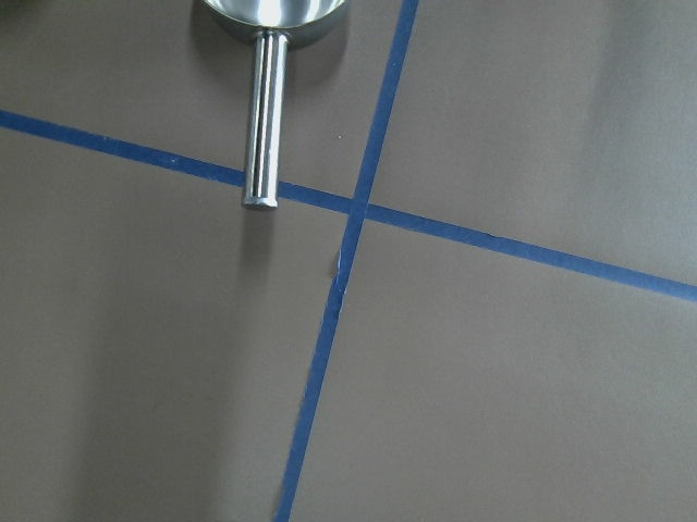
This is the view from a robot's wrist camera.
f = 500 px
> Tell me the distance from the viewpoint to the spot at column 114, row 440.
It's roughly 0.310 m from the lens.
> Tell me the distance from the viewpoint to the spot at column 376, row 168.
It's roughly 0.319 m from the lens.
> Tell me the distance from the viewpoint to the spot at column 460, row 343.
It's roughly 0.325 m from the lens.
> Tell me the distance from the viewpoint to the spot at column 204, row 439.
It's roughly 0.314 m from the lens.
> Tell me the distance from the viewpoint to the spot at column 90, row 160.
It's roughly 0.307 m from the lens.
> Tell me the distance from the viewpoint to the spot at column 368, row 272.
It's roughly 0.320 m from the lens.
